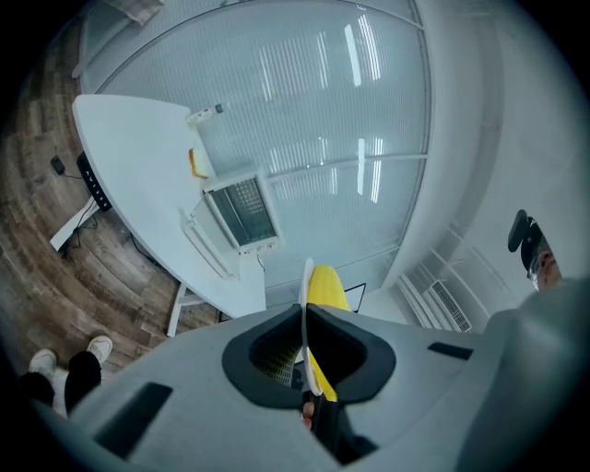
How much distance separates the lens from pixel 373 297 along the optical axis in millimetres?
2130

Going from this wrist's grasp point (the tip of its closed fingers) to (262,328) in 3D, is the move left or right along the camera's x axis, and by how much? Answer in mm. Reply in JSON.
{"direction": "left", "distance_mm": 28}

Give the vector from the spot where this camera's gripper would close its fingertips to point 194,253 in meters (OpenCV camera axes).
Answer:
(-0.361, 0.006, 0.290)

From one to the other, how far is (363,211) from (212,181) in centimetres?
106.7

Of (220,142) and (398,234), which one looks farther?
(398,234)

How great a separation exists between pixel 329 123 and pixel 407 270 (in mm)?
2276

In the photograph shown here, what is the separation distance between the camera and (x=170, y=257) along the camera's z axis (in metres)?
0.29

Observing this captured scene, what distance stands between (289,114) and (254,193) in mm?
484

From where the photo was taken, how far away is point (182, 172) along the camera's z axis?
407 mm

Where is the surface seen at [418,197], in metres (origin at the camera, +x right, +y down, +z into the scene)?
(1.114, -0.362, 1.042)

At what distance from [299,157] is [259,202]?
1.198ft

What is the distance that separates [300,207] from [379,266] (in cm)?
136.4

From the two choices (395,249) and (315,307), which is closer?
(315,307)

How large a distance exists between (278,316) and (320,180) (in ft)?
2.96

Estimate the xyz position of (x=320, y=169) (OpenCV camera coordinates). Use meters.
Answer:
(0.130, -0.421, 0.817)

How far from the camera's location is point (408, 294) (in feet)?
5.84

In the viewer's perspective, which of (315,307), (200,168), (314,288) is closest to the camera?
(315,307)

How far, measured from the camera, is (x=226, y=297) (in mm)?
511

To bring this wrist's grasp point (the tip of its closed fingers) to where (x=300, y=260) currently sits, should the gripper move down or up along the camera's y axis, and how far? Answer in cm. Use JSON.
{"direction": "down", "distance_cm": 17.2}

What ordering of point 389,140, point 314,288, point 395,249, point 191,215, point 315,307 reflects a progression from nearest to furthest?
point 315,307
point 314,288
point 191,215
point 389,140
point 395,249

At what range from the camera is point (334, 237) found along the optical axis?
118.8 centimetres

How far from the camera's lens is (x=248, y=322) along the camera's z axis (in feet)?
0.24

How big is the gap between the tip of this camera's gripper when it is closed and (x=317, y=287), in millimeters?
19

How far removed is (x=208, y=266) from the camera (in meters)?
0.47

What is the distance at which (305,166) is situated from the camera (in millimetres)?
793

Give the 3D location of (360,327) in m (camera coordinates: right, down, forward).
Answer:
(0.034, 0.051, 0.066)

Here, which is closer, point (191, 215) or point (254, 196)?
point (191, 215)
